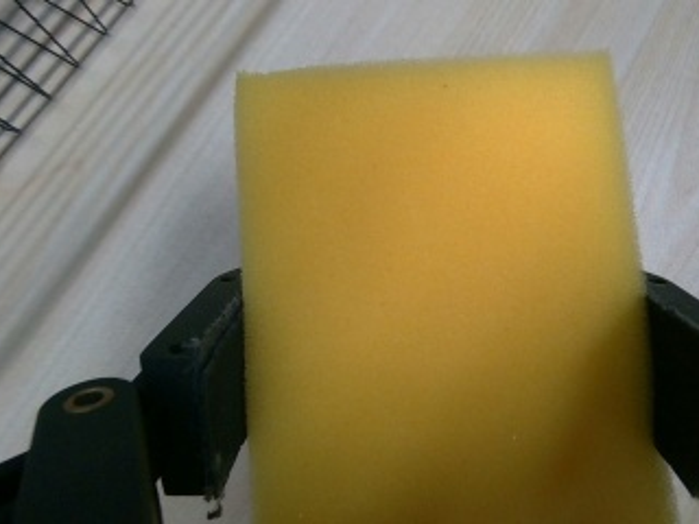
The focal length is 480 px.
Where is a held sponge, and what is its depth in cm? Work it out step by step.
Pixel: (437, 295)
Opposite edges: (245, 303), (642, 288)
Size in pixels = √((642 - 245)² + (303 - 288)²) = 397 px
True size ≈ 6.3 cm
Depth = focal length · true size / size in pixels = 480 · 6.3 / 397 = 7.6 cm
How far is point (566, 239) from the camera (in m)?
0.07
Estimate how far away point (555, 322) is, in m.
0.07
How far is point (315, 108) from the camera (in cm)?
7.3
